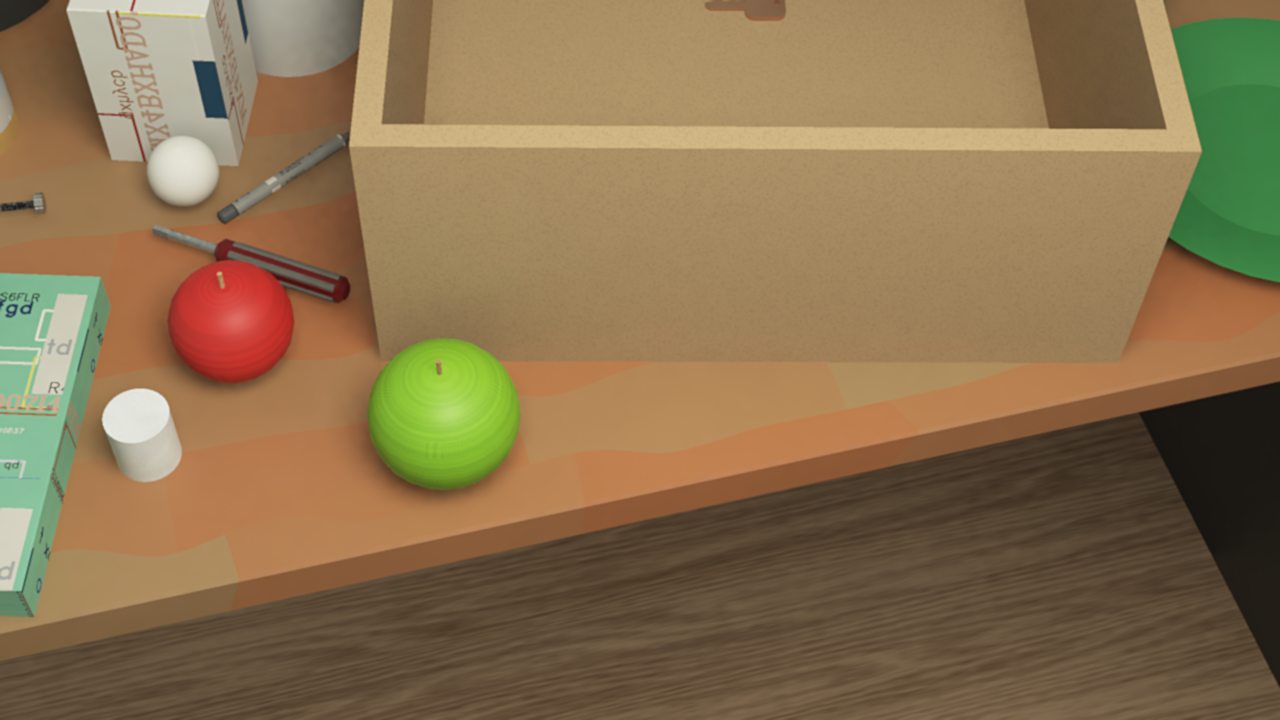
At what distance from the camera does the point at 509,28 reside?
115.2cm

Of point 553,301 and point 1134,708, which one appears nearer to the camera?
point 553,301

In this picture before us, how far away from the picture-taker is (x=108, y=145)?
107.3 centimetres

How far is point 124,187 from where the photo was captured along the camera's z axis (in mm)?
1072

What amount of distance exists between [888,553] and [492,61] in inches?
37.81

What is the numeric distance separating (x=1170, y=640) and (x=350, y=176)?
3.752ft

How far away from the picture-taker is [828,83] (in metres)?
1.131

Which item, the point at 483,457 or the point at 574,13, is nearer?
the point at 483,457

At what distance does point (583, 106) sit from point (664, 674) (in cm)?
87.6

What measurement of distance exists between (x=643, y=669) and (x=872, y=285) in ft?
3.189

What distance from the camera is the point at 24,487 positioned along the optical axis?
3.018 feet

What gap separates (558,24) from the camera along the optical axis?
115.5 centimetres

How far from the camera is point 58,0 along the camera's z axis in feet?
3.808

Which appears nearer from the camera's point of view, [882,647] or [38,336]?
[38,336]

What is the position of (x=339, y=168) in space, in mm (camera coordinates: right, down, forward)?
(-175, -111, 1085)

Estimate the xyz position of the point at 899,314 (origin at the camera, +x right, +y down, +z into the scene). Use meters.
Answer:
(0.136, -0.024, 0.977)

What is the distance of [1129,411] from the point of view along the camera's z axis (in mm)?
1028
